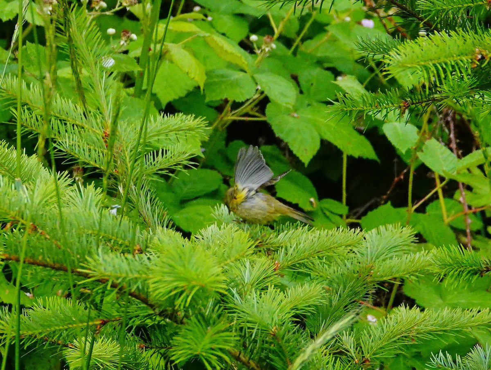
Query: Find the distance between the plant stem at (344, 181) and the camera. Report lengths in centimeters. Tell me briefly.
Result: The plant stem at (344, 181) sits about 103.4 cm away.
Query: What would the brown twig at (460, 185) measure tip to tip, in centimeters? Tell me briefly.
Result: Best guess, 18.9 cm.
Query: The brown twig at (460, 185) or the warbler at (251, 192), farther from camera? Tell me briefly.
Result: Looks like the brown twig.
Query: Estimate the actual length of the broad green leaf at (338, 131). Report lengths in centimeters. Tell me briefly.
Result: Probably 11.4 cm.
